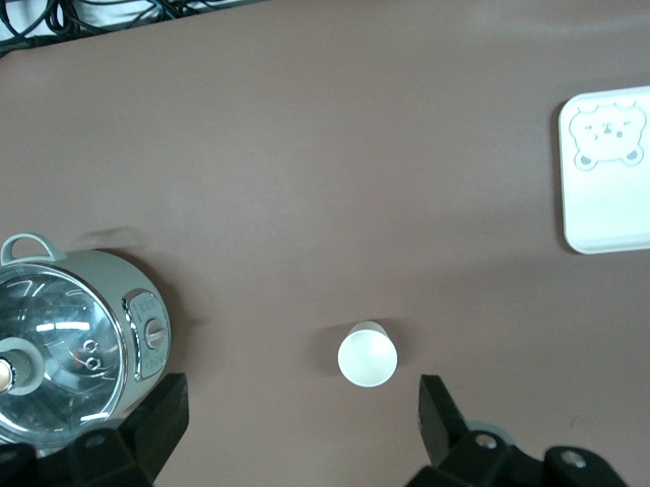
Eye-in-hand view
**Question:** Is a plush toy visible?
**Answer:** No

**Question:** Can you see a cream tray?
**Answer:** Yes

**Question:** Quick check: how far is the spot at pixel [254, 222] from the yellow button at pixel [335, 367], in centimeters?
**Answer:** No yellow button in this image

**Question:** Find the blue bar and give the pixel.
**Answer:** Not in frame

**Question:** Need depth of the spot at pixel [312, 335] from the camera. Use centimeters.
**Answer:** 60.2 centimeters

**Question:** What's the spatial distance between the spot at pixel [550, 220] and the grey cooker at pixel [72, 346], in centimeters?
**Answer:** 71.6 centimeters

